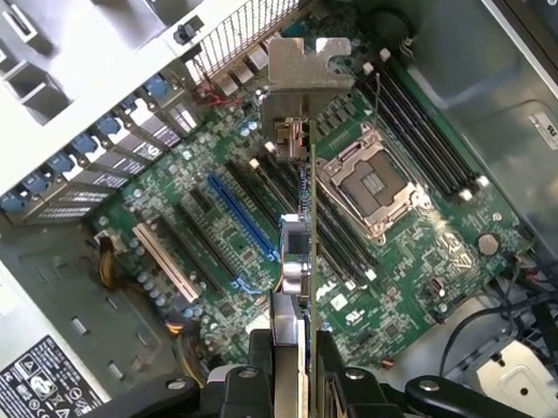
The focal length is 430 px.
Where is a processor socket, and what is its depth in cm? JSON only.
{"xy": [366, 181], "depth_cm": 39.8}
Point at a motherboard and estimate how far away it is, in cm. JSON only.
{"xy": [417, 230], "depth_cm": 40.1}
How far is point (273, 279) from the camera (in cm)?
39.9
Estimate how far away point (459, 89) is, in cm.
35.5
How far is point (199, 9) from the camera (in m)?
0.248
